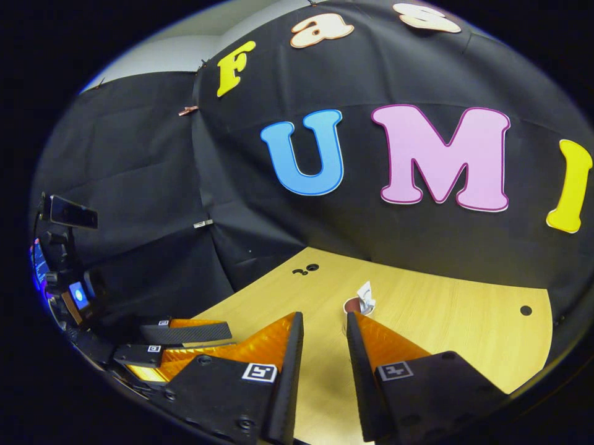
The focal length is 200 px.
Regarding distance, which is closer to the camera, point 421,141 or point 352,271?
point 421,141

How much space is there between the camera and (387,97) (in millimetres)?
376

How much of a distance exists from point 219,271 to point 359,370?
115.8 centimetres

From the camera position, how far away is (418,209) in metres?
0.482

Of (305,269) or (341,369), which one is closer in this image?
(341,369)

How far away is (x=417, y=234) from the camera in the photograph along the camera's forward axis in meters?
0.527

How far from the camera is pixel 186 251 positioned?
38.12 inches

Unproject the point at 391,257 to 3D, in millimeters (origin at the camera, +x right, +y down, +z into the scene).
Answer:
(337, 141, 647)

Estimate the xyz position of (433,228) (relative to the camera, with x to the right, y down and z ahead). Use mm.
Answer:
(389, 18, 478)

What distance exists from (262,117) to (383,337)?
78.6 centimetres

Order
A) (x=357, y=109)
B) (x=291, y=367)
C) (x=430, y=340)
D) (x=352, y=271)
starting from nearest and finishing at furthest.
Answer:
(x=291, y=367) < (x=430, y=340) < (x=357, y=109) < (x=352, y=271)

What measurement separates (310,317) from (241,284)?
728mm

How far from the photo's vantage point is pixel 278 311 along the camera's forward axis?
0.604m

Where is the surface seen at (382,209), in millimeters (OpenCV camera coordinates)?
(256, -47, 561)

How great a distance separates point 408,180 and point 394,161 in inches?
2.73

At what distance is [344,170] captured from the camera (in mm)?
575

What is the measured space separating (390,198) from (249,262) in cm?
88.6

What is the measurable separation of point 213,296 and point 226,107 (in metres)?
1.167

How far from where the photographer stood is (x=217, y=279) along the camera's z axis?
3.566ft

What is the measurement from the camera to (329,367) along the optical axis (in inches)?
13.88

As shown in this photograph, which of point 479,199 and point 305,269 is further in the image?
point 305,269

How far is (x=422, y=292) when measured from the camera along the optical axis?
510 millimetres

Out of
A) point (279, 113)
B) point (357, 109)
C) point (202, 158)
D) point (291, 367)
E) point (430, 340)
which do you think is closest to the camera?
point (291, 367)
